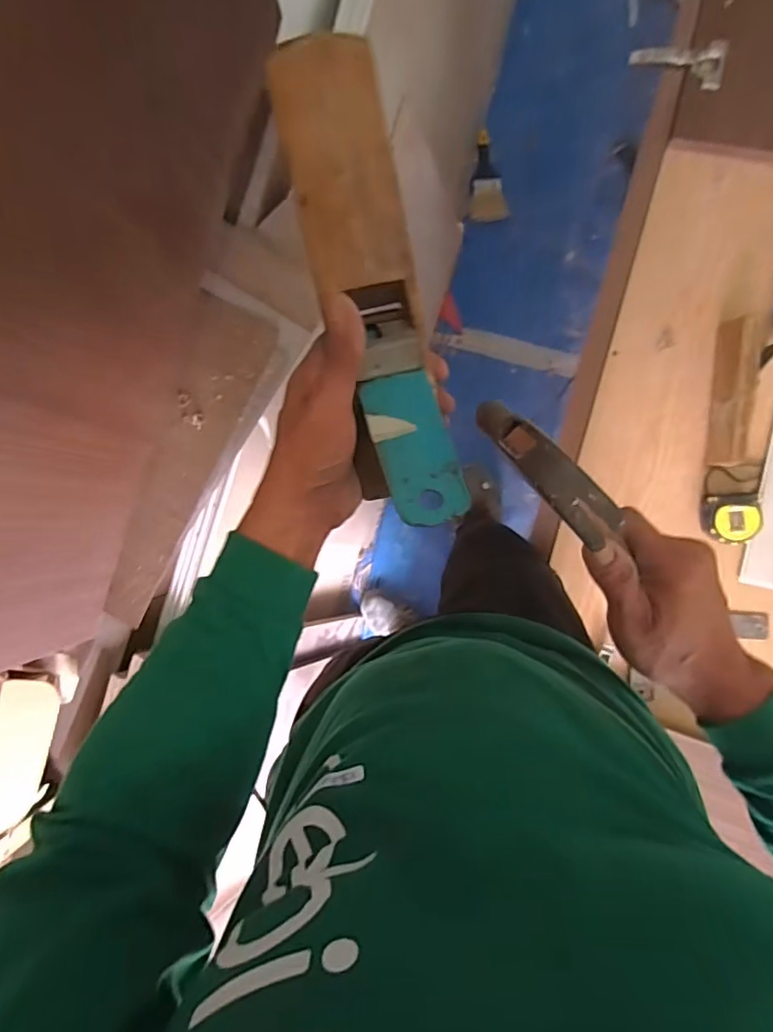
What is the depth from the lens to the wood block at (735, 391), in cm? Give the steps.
Edge pixels: (740, 316), (725, 465)
Real size parallel to the image plane: about 19.8 cm
Size in the image = sqrt((740 - 725)^2 + (465 - 316)^2) = 150 px
Focal length: about 560 px
Depth = focal length * real size / size in the image = 560 * 19.8 / 150 = 73.9 cm
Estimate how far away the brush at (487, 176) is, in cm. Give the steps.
Edge pixels: (486, 129), (475, 223)
Real size parallel to the image plane: about 23.8 cm
Size in the image = sqrt((486 - 475)^2 + (223 - 129)^2) = 95 px
Depth = focal length * real size / size in the image = 560 * 23.8 / 95 = 140.3 cm
